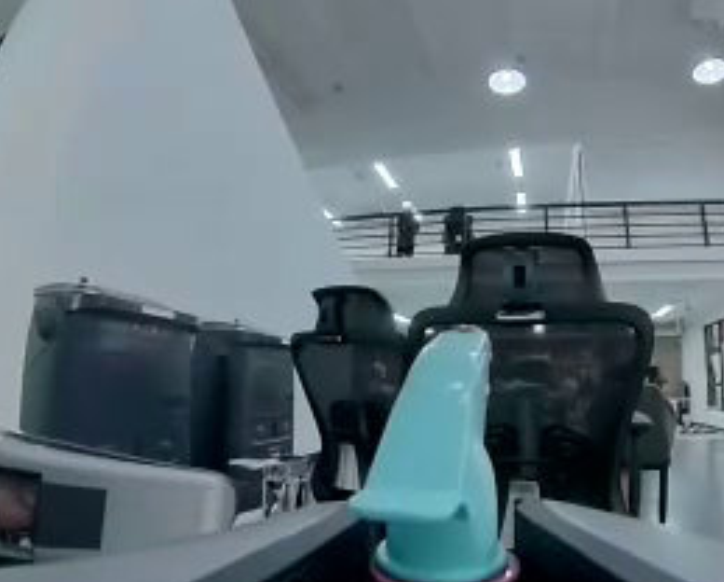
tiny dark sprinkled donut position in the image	no tiny dark sprinkled donut in this image
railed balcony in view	yes
